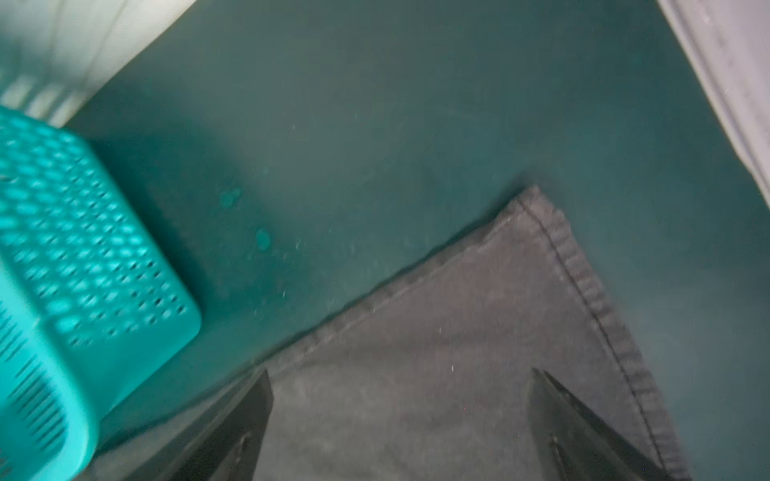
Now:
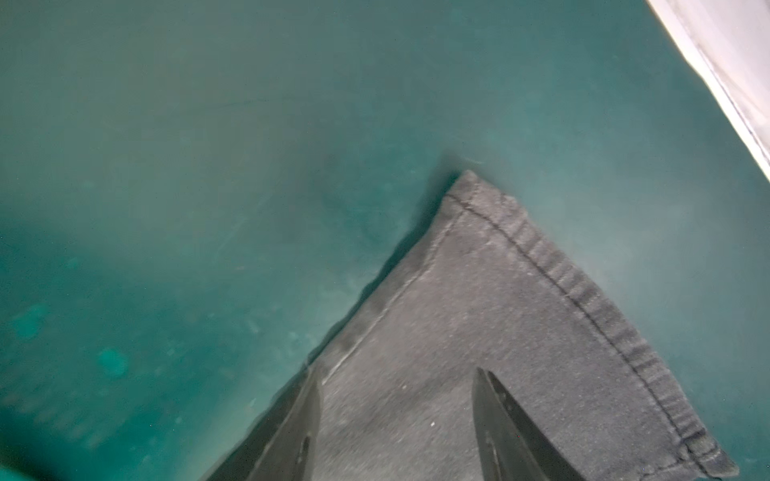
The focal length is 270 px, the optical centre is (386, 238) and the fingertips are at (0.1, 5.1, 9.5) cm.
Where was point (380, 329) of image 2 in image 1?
[437, 278]
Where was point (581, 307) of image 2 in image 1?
[597, 320]
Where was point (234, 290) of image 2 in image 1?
[349, 219]
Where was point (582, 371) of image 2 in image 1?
[587, 379]
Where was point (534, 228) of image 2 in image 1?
[574, 244]
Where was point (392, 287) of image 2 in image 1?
[456, 250]
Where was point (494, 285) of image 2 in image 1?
[531, 277]
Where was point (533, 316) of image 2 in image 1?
[555, 314]
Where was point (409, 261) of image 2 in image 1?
[472, 237]
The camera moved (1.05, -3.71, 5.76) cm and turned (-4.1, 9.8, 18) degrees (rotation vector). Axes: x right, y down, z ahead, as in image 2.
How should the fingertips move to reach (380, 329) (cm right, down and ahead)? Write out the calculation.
Same point in image 1: (437, 278)
Lens distortion: small
With the camera's turn undone = (437, 278) rotated by (4.1, -9.8, -18) degrees = (397, 248)
Parallax in y = 248 - 329 = -81 px
Pixels from centre = 248 - 238 = 10 px
Depth = (focal length * move down - pixels from centre * move ahead) / parallax = (270 * (-3.71) - 10 * 5.76) / (-81) = (-1001.7 - 57.6) / (-81) = -1059.3 / (-81) = 13.1 cm
Right of the camera ≈ -0.3 cm
Down from the camera ≈ 4.1 cm
From the fingertips = (right, down, depth) - fingertips = (-0.3, 4.1, 13.1) - (0.1, 5.1, 9.5) = (-0.4, -1.0, 3.6) cm
If I closed now, would that point be between the fingertips? no
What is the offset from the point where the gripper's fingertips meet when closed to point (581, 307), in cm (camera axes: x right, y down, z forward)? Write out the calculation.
Same point in image 1: (597, 320)
Lens distortion: small
With the camera's turn undone = (597, 320) rotated by (4.1, -9.8, -18) degrees = (540, 238)
Parallax in y = 238 - 307 = -69 px
Pixels from centre = 238 - 238 = 0 px
Depth = (focal length * move down - pixels from centre * move ahead) / parallax = (270 * (-3.71) - 0 * 5.76) / (-69) = (-1001.7 - 0) / (-69) = -1001.7 / (-69) = 14.5 cm
Right of the camera ≈ 10.5 cm
Down from the camera ≈ 3.5 cm
From the fingertips = (right, down, depth) - fingertips = (10.5, 3.5, 14.5) - (0.1, 5.1, 9.5) = (10.4, -1.6, 5.0) cm
If I closed now, would that point be between the fingertips? no
